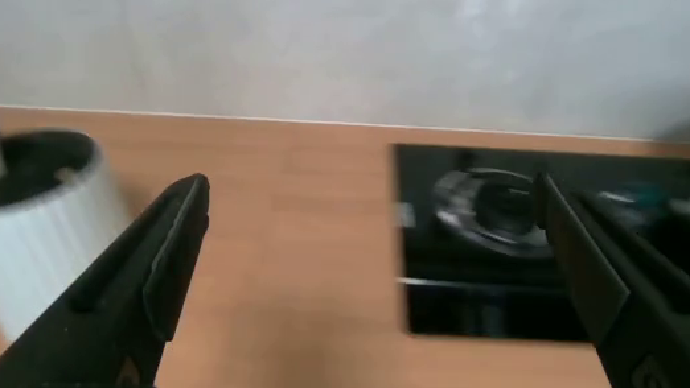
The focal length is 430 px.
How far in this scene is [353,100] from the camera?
2.814 feet

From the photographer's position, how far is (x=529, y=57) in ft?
2.56

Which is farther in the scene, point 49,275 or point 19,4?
point 19,4

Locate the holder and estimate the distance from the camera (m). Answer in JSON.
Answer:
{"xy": [25, 228], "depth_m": 0.359}

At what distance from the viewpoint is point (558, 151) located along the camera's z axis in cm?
83.5

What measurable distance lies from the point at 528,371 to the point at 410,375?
12.8cm

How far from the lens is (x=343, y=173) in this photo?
2.442 ft

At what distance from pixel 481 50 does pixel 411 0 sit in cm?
15.8

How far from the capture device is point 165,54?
820 mm

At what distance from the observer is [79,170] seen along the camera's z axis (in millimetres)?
398

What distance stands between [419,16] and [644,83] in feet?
1.46

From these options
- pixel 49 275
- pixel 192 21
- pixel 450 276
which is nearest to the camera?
pixel 49 275

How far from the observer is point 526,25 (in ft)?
2.45

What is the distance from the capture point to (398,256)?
0.59m

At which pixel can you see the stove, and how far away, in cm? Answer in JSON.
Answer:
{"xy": [514, 255], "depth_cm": 59.3}

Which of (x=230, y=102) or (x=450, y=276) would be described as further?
(x=230, y=102)

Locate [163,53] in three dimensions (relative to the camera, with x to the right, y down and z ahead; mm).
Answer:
(-349, -270, 819)

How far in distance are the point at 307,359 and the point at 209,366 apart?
10.2 centimetres

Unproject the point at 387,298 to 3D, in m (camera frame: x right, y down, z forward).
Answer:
(0.052, 0.129, 0.528)
